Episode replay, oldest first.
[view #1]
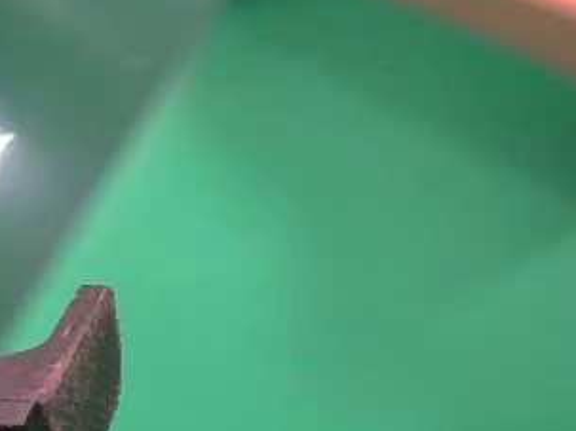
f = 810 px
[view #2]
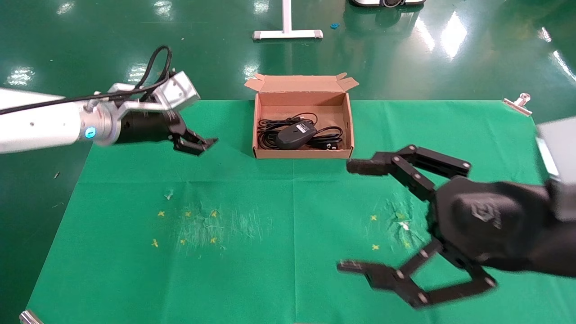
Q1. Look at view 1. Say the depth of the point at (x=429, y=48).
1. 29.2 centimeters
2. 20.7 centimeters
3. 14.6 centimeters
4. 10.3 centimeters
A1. 1. 29.2 centimeters

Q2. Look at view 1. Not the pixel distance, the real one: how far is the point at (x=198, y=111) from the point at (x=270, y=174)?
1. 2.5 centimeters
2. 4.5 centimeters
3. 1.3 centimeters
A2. 2. 4.5 centimeters

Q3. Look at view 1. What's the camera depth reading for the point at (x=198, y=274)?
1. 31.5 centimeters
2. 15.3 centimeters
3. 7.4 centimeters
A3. 1. 31.5 centimeters

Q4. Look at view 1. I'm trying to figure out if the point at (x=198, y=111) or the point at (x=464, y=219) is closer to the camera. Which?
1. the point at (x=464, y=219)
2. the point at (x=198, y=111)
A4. 1. the point at (x=464, y=219)

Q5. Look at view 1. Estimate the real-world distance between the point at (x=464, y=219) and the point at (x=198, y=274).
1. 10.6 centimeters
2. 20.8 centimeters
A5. 1. 10.6 centimeters

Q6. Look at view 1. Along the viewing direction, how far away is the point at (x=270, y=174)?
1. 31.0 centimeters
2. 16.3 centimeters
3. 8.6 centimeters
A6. 1. 31.0 centimeters

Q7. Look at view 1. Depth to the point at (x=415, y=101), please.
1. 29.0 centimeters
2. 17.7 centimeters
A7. 1. 29.0 centimeters

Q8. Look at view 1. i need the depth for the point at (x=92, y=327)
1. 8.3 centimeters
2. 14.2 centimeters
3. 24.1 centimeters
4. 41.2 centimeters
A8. 2. 14.2 centimeters

